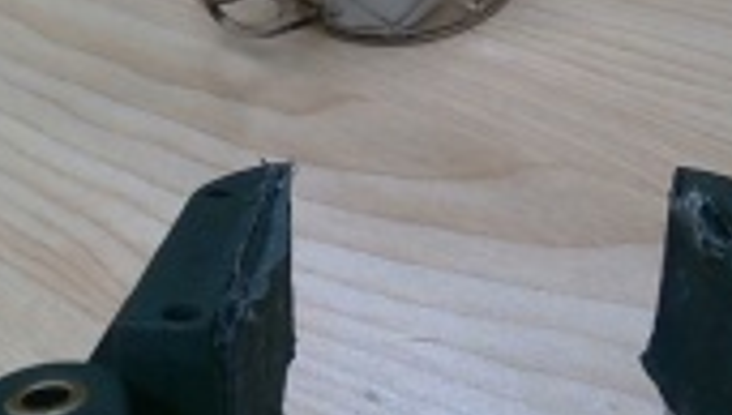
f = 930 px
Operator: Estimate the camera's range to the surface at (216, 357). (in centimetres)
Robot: That's 7.4 centimetres.
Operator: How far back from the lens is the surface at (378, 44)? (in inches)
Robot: Its depth is about 9.9 inches.
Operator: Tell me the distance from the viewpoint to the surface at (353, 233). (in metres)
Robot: Roughly 0.207 metres.
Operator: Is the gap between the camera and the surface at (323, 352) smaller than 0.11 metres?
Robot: Nope.
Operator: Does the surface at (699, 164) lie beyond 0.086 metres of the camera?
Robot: Yep.
